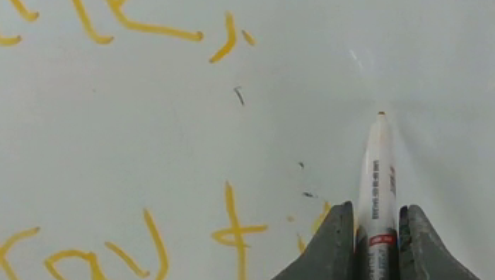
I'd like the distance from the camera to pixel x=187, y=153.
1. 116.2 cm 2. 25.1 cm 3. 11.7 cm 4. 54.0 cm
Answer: 2
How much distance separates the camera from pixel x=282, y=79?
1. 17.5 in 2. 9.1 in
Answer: 2
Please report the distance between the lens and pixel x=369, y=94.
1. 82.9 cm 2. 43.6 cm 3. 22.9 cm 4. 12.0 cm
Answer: 3
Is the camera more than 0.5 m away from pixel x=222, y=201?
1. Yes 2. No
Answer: 2
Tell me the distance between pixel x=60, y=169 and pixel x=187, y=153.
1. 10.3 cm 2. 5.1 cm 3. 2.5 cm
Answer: 2
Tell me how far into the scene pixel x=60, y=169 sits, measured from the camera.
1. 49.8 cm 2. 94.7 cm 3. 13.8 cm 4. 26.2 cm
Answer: 4
